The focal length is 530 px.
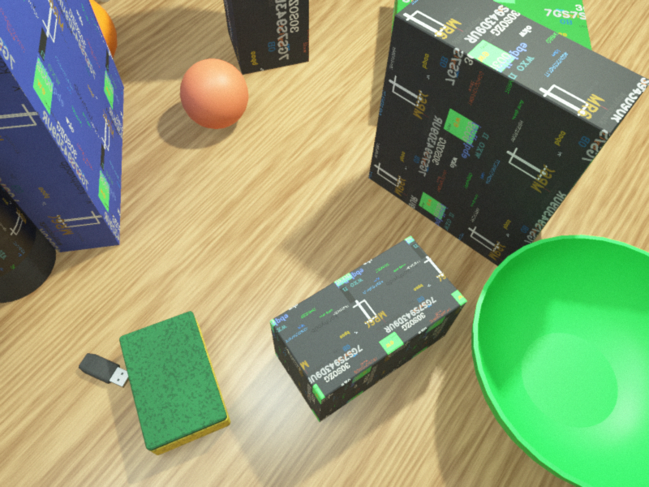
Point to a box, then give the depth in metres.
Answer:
(364,326), 0.370 metres

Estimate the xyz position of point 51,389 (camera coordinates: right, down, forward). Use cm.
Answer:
(-21.3, 11.4, 41.7)

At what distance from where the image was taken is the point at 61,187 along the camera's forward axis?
399 mm

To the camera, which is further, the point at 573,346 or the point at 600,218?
the point at 600,218

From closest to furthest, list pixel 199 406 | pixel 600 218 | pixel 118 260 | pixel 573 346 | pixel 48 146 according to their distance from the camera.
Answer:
1. pixel 48 146
2. pixel 199 406
3. pixel 573 346
4. pixel 118 260
5. pixel 600 218

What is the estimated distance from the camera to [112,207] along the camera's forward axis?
0.474 m

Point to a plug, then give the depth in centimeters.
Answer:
(104, 369), 41.9 centimeters

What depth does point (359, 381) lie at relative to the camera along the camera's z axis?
1.229 ft

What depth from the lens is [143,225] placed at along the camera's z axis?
493mm

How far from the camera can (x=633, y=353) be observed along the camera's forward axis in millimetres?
432

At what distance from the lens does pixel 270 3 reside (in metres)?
0.525

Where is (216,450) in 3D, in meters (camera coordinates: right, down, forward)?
(-0.081, 0.154, 0.398)

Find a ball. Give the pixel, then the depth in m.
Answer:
[213,93], 0.498 m

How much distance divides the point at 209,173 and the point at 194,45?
7.30 inches

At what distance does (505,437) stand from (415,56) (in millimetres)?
291

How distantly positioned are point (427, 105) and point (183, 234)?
0.798 ft

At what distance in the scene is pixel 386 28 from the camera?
0.636 m

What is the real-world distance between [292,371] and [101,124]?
27.5cm

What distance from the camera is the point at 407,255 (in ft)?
1.309

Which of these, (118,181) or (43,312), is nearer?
(43,312)
